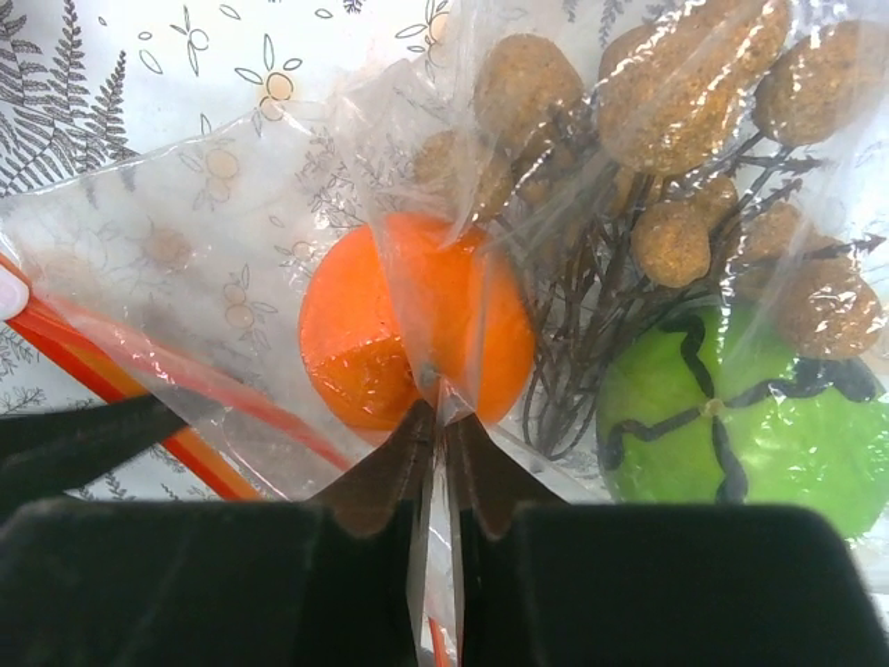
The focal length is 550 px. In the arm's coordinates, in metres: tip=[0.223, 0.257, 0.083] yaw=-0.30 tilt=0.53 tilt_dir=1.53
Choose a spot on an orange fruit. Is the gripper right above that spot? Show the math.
Orange fruit: pixel (418, 341)
Going straight down, the gripper lands at: (440, 409)
Error right in the image ≈ -0.005 m
Error up in the image ≈ 0.020 m
Image right, in the arm's axes = (cos(yaw), sin(yaw)) = (cos(-0.30), sin(-0.30)) = (0.955, -0.296)
Image up, in the arm's axes = (-sin(yaw), cos(yaw)) = (0.296, 0.955)
Move = error right · image right + error up · image up = -0.005 · (0.955, -0.296) + 0.020 · (0.296, 0.955) = (0.001, 0.021) m
New position = tip + move = (0.223, 0.257) + (0.001, 0.021) = (0.224, 0.278) m
Length of the move = √(0.001² + 0.021²) = 0.021 m
Lined up (within 0.02 m)? 0.021 ≥ 0.02, so no
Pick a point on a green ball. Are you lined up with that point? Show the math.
Green ball: pixel (743, 432)
Going straight down, the gripper lands at: (440, 409)
Error right in the image ≈ 0.077 m
Error up in the image ≈ 0.002 m
Image right, in the arm's axes = (cos(yaw), sin(yaw)) = (cos(-0.30), sin(-0.30)) = (0.955, -0.296)
Image up, in the arm's axes = (-sin(yaw), cos(yaw)) = (0.296, 0.955)
Move = error right · image right + error up · image up = 0.077 · (0.955, -0.296) + 0.002 · (0.296, 0.955) = (0.074, -0.021) m
New position = tip + move = (0.223, 0.257) + (0.074, -0.021) = (0.297, 0.236) m
Length of the move = √(0.074² + (-0.021)²) = 0.077 m
Lined up (within 0.02 m)? 0.077 ≥ 0.02, so no
